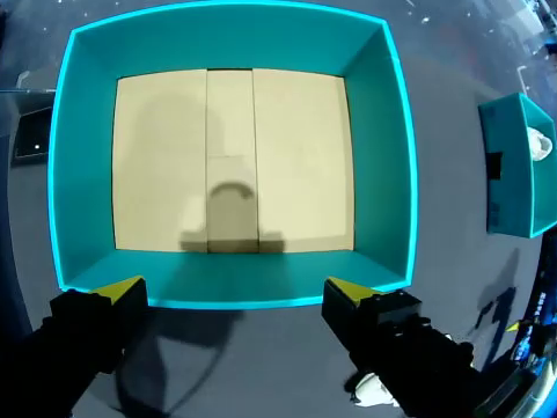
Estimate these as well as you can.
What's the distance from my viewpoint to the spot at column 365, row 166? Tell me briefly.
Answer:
Roughly 0.318 metres from the viewpoint.
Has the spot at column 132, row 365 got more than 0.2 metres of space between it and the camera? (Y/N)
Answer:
Y
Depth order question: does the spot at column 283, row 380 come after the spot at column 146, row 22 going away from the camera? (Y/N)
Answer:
Y
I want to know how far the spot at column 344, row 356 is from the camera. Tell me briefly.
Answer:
0.385 metres from the camera.
